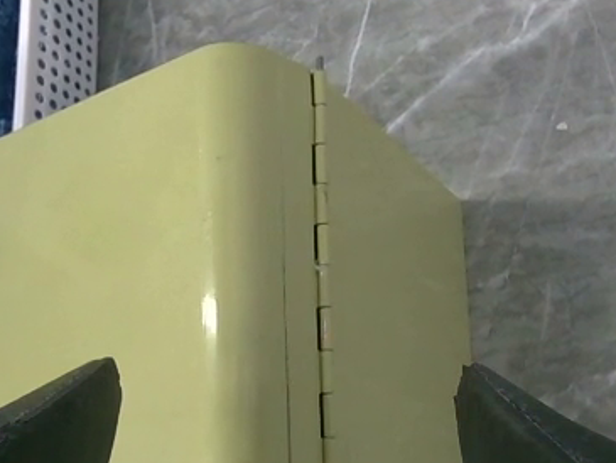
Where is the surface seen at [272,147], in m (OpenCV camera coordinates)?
(-0.010, -0.023, 0.192)

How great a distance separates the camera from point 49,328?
22.0 centimetres

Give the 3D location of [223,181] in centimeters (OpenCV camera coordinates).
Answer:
(-2.3, -1.3, 18.6)

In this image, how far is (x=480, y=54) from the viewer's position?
373mm

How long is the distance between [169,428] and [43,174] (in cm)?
10.8

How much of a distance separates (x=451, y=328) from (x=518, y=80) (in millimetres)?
142

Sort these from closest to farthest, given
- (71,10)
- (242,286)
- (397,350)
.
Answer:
1. (242,286)
2. (397,350)
3. (71,10)

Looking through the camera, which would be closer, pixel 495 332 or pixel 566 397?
pixel 566 397

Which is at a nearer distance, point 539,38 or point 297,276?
point 297,276

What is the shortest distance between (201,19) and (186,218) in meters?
0.32

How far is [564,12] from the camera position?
356mm

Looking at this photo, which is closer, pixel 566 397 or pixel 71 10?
pixel 566 397

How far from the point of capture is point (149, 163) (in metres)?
0.20

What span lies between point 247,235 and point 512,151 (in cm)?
21.5

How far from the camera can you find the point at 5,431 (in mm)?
98

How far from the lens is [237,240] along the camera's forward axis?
0.598 feet

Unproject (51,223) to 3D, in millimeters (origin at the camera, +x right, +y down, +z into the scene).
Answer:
(-88, -2, 228)

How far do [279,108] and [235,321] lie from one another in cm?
6.4

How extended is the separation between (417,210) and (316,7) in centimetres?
20.2

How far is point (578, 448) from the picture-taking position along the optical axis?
9.1 centimetres

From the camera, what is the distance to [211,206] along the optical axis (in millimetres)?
185

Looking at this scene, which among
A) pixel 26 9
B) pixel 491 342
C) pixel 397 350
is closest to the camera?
pixel 397 350

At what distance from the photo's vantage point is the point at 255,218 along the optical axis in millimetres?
185
